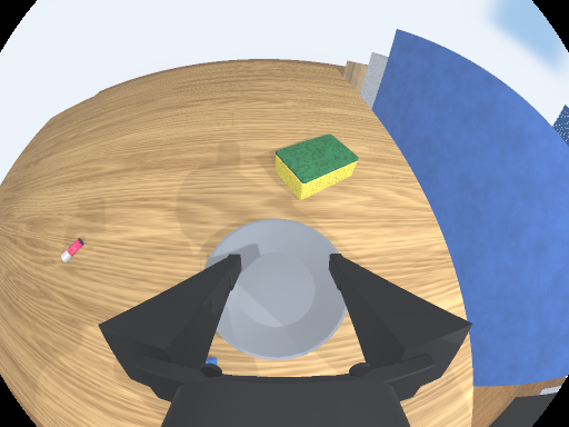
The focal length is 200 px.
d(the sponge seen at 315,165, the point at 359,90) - 1666 millimeters.
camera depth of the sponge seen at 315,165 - 259 millimeters.
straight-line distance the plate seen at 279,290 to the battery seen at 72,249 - 320 millimeters.
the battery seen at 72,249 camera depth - 185 millimeters.
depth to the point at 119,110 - 441 millimeters.
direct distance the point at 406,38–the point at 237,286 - 964 millimeters.
